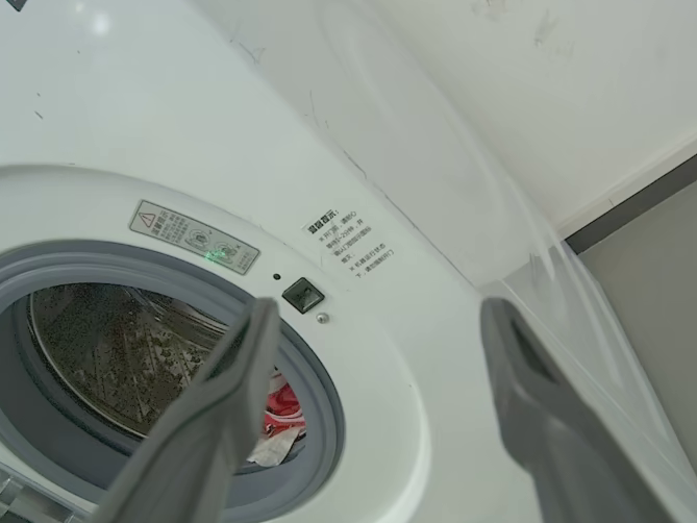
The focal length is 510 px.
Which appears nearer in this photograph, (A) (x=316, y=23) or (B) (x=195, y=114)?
(B) (x=195, y=114)

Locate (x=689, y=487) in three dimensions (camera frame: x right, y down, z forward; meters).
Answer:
(0.333, 0.221, 0.470)

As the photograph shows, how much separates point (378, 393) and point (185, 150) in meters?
0.230

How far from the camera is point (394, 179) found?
0.323 m

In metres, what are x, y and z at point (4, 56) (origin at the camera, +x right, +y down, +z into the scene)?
(-0.182, -0.109, 0.279)

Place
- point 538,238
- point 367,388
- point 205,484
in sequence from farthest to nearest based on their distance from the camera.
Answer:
1. point 538,238
2. point 367,388
3. point 205,484

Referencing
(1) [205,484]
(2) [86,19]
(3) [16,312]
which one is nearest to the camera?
(1) [205,484]

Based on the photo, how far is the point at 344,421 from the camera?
1.408ft

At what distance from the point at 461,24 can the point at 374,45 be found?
300 millimetres

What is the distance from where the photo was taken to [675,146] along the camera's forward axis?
827 millimetres

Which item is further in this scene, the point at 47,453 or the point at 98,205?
the point at 47,453

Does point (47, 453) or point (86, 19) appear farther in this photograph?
point (47, 453)

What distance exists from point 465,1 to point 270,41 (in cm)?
57.9

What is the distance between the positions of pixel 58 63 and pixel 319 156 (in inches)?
5.67

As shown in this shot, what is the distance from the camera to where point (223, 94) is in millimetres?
274

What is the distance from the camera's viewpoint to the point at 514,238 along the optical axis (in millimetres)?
522

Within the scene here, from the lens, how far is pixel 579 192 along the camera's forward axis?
0.899m

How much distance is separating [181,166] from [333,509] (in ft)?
1.204

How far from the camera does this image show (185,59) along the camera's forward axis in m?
0.267

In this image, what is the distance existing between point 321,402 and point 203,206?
18.2 centimetres

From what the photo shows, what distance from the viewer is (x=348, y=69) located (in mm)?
404

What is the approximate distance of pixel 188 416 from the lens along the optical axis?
8.0 cm

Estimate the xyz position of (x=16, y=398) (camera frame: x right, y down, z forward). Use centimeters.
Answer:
(-32.2, 13.3, 49.8)
